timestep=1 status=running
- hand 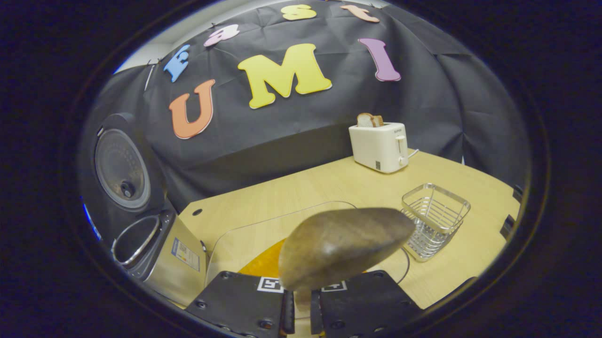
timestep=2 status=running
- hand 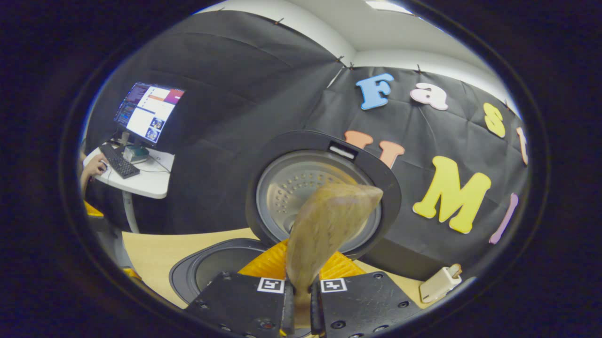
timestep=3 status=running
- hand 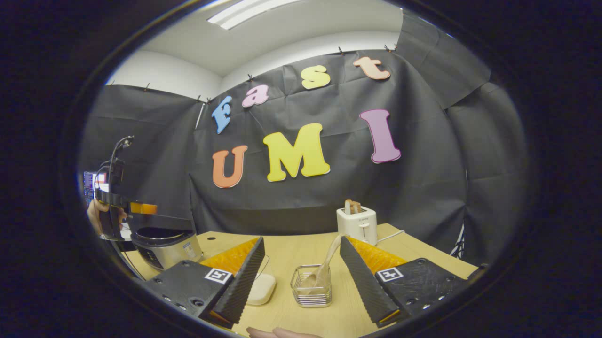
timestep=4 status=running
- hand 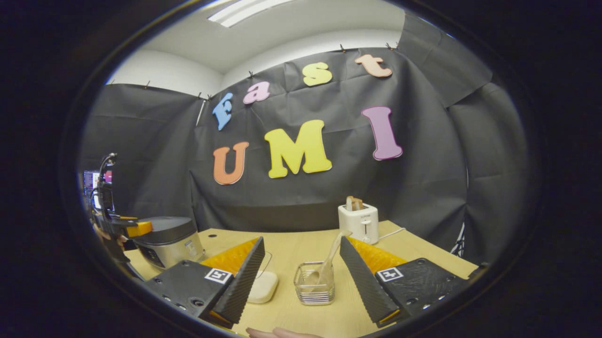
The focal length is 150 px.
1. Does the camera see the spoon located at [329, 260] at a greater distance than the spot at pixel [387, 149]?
Nope.
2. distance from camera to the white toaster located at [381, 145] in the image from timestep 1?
41.4cm.
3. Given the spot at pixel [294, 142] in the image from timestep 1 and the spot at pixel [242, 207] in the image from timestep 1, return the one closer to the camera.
The spot at pixel [242, 207] in the image from timestep 1.
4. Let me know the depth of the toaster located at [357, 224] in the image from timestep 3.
47.1cm.
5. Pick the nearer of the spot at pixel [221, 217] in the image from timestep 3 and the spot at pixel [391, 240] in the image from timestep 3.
The spot at pixel [391, 240] in the image from timestep 3.
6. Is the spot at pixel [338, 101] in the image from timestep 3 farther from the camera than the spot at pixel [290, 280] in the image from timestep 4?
Yep.
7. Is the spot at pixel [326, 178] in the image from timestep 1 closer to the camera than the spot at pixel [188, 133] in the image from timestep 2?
Yep.
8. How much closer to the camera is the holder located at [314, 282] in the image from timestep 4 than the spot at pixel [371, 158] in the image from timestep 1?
25.8cm.
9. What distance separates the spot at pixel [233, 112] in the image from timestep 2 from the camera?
79.9cm.
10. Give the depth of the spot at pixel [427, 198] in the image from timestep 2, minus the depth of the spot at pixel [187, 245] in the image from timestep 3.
15.5cm.
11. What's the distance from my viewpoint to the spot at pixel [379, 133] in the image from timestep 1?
39.7cm.
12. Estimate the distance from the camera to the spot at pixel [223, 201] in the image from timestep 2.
99.0cm.
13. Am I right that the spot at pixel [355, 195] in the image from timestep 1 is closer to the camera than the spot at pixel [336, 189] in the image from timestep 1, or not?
Yep.
